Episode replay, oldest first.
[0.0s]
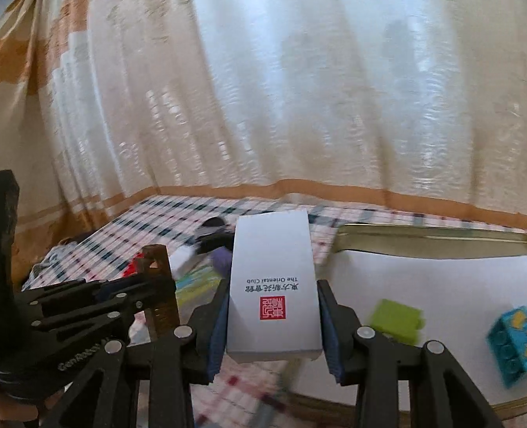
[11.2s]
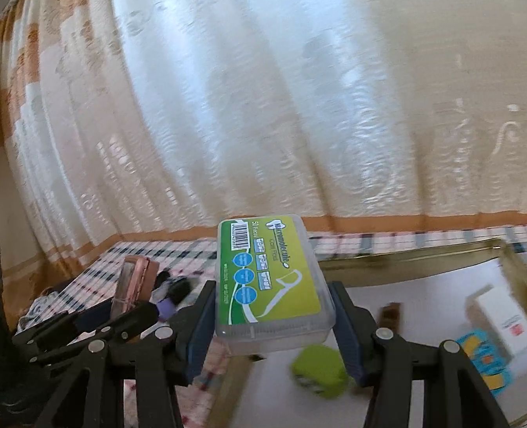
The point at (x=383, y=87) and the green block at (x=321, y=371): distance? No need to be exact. 30 cm
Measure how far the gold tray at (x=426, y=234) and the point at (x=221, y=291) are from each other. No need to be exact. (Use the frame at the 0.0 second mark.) It's about 24 cm.
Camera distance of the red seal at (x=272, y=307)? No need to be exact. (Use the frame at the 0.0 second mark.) It's about 10 cm away.
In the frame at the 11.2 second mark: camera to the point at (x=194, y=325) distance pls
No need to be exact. Depth: 8 cm.
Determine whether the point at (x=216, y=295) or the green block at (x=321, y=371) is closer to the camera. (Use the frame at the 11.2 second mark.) The point at (x=216, y=295) is nearer the lens.
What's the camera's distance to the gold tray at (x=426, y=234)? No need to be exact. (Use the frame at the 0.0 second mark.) The gold tray at (x=426, y=234) sits about 23 cm away.
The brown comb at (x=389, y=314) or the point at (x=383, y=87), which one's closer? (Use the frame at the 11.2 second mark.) The brown comb at (x=389, y=314) is in front.
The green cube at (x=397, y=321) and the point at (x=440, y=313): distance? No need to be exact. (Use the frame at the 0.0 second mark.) Just about 7 cm.
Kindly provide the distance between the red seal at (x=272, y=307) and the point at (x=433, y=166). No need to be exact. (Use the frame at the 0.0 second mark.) 33 cm or so.
